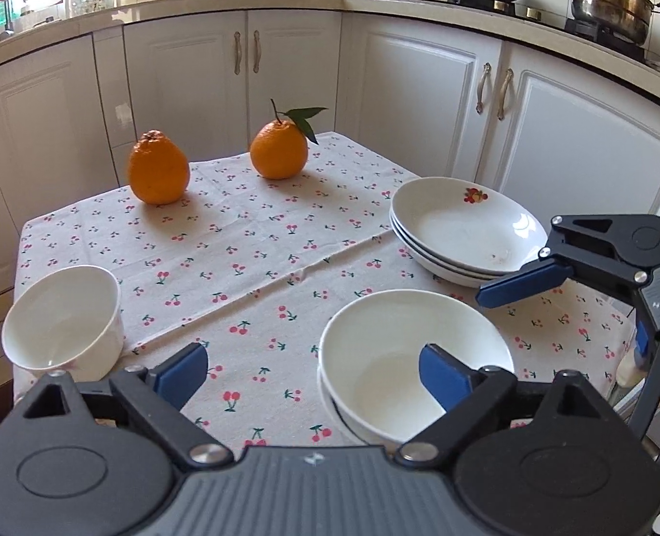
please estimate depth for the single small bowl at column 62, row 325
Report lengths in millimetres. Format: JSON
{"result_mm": 243}

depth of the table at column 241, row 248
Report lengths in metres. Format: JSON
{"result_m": 0.369}

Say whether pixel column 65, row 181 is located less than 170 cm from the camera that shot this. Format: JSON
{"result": true}

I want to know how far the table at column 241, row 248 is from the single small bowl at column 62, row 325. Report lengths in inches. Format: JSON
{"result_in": 7.8}

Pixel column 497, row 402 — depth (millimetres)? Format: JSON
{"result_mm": 81}

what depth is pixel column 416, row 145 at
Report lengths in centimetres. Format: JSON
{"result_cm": 108.5}

